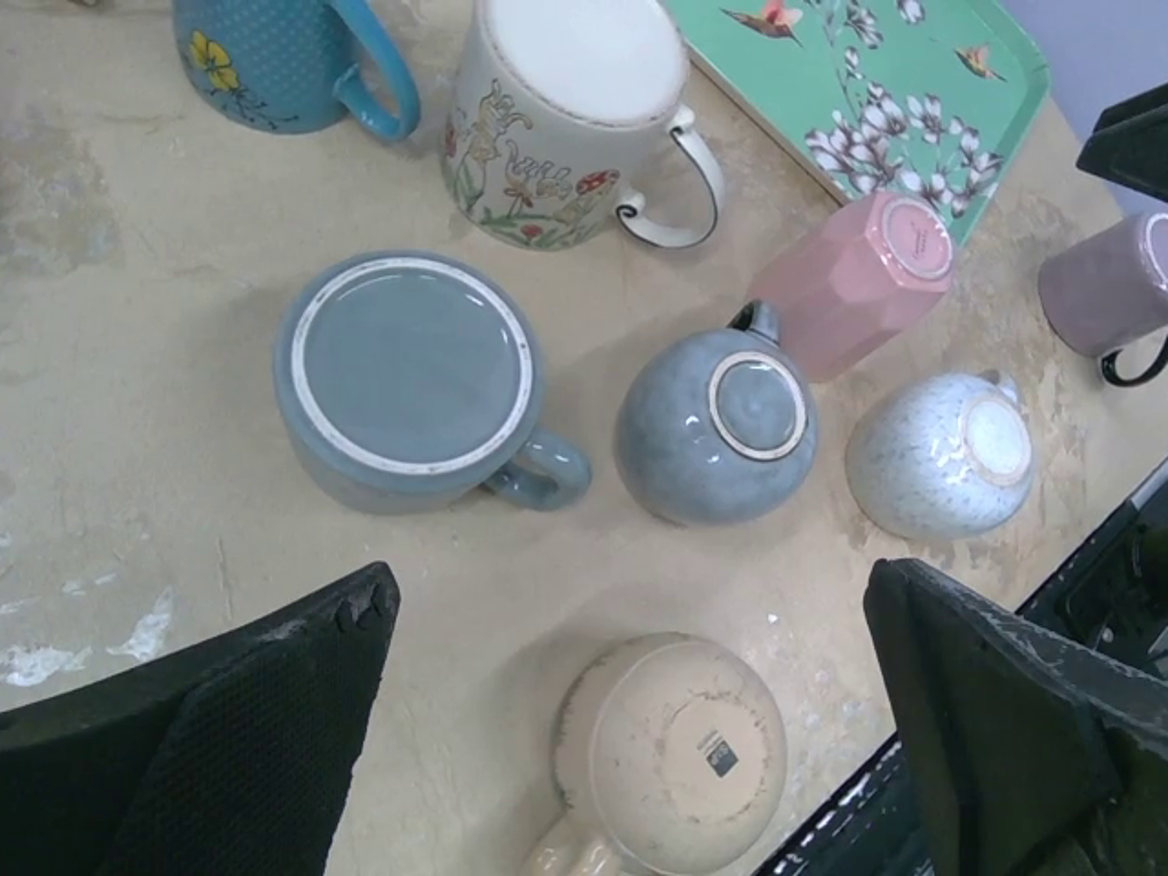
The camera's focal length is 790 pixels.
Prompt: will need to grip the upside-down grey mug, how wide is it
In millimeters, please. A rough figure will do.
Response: Roughly 99 mm.

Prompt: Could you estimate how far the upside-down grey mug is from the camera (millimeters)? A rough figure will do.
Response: Roughly 305 mm.

